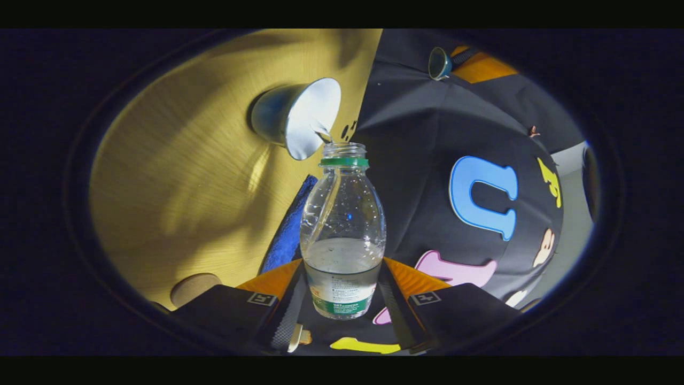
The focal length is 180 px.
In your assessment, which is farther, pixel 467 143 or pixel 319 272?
pixel 467 143

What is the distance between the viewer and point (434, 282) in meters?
0.094

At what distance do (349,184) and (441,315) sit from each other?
0.327 ft

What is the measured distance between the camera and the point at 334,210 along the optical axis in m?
0.108

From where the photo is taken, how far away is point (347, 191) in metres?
0.109

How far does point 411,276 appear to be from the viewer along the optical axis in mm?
107

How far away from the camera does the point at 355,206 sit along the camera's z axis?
0.355 feet

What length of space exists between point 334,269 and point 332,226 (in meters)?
0.033

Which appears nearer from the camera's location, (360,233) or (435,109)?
(360,233)

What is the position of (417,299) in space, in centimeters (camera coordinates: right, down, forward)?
(4.1, 5.3, 7.3)

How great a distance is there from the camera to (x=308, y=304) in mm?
429

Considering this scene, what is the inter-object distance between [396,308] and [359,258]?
0.045 m

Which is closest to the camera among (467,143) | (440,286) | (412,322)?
(412,322)

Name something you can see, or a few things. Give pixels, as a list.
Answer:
- water bottle (342, 224)
- teacup (299, 117)

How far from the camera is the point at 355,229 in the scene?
107mm

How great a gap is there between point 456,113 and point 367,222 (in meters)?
0.726

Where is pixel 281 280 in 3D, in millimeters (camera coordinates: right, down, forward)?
(-38, 54, 105)

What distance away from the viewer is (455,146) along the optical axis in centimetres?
50.6
